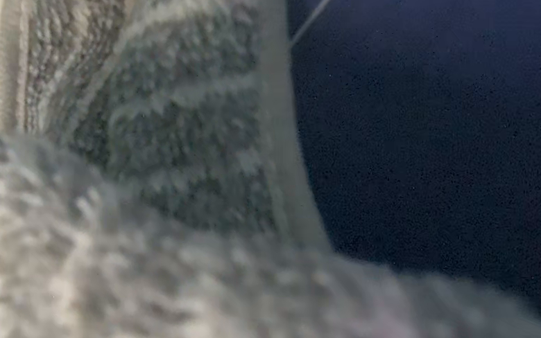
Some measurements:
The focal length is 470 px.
The depth of the surface at <527, 231> is 9.0 centimetres.
The dark blue book at <533, 79> is at a depth of 8.8 centimetres.
Seen from the camera, the surface at <384, 162> lies at a depth of 9.3 centimetres.
